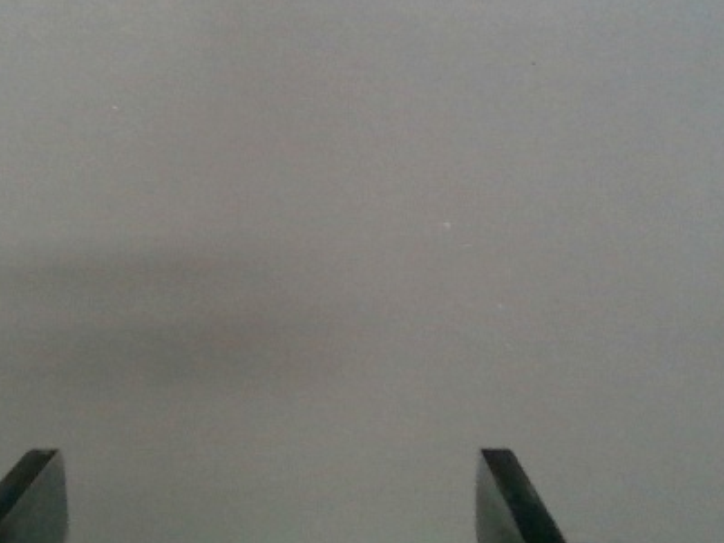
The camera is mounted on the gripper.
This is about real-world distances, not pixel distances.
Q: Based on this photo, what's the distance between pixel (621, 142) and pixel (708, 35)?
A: Approximately 10.2 centimetres
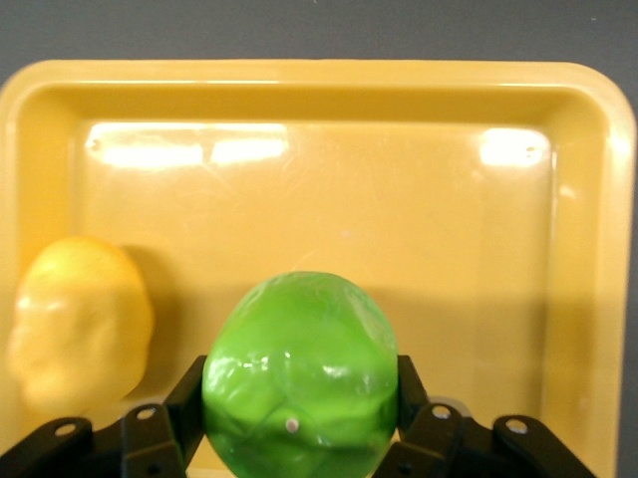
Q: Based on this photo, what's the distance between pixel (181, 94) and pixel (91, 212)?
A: Approximately 9.4 centimetres
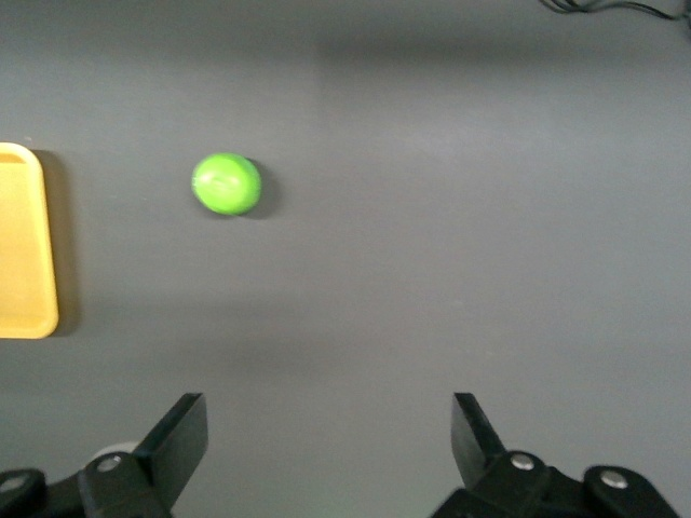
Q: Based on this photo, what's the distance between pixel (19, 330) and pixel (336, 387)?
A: Approximately 45.0 centimetres
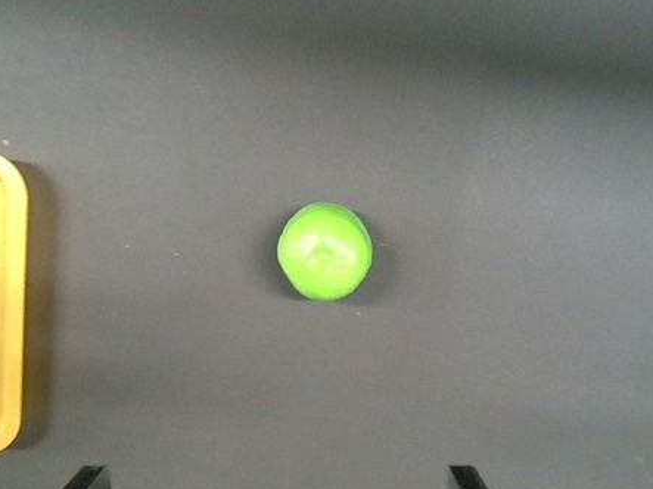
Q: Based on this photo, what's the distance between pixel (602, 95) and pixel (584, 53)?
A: Approximately 3.6 centimetres
